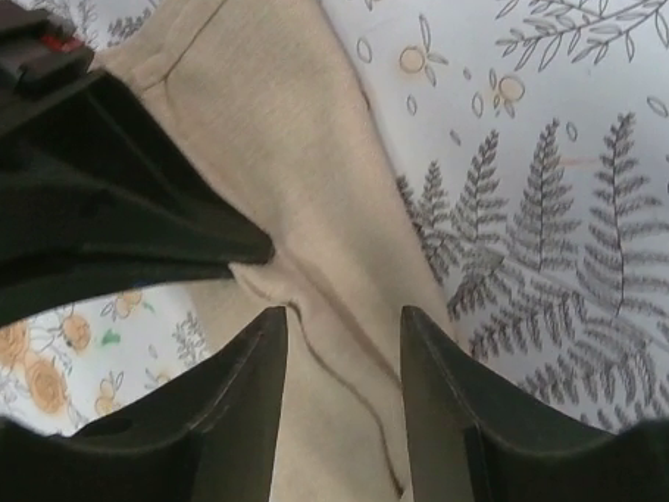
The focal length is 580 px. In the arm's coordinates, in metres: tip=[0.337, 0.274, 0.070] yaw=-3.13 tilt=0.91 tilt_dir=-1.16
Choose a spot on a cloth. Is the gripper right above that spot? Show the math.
Cloth: at (237, 64)
Where the gripper would land: (408, 297)
Gap right in the picture: about -0.063 m
Gap up in the picture: about 0.081 m
Picture right, in the arm's axes = (cos(yaw), sin(yaw)) = (cos(-3.13), sin(-3.13)) = (-1.000, -0.012)
Picture up, in the arm's axes = (-sin(yaw), cos(yaw)) = (0.012, -1.000)
Move = gap right * picture right + gap up * picture up = -0.063 * (-1.000, -0.012) + 0.081 * (0.012, -1.000) = (0.064, -0.080) m
Target = tip + move = (0.337, 0.274) + (0.064, -0.080) = (0.401, 0.194) m
Distance to move = sqrt(0.064^2 + (-0.080)^2) = 0.102 m
Lined up (within 0.02 m)? 0.102 >= 0.02, so no
